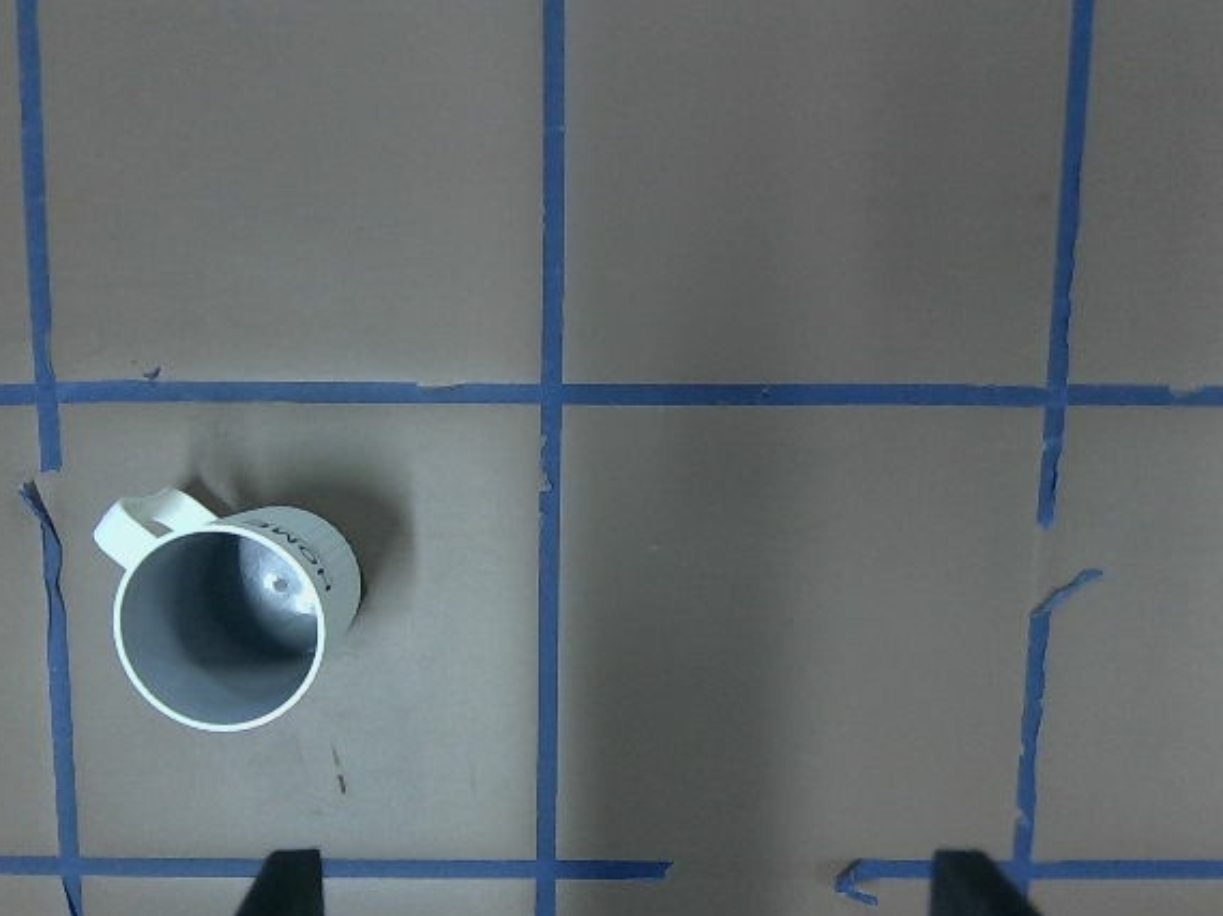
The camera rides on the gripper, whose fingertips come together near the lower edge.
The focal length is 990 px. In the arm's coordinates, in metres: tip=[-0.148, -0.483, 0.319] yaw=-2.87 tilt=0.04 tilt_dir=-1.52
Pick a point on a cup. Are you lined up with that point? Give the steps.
Cup: pixel (232, 606)
Going straight down, the gripper lands at: (567, 584)
Error right in the picture ≈ -0.164 m
Error up in the picture ≈ -0.007 m
Picture right, in the arm's axes = (cos(yaw), sin(yaw)) = (cos(-2.87), sin(-2.87)) = (-0.963, -0.268)
Picture up, in the arm's axes = (-sin(yaw), cos(yaw)) = (0.268, -0.963)
Move = error right × picture right + error up × picture up = -0.164 × (-0.963, -0.268) + (-0.007) × (0.268, -0.963) = (0.156, 0.051) m
Target = tip + move = (-0.148, -0.483) + (0.156, 0.051) = (0.008, -0.432) m
Length of the move = √(0.156² + 0.051²) = 0.164 m
Lined up (within 0.02 m)? 0.164 ≥ 0.02, so no
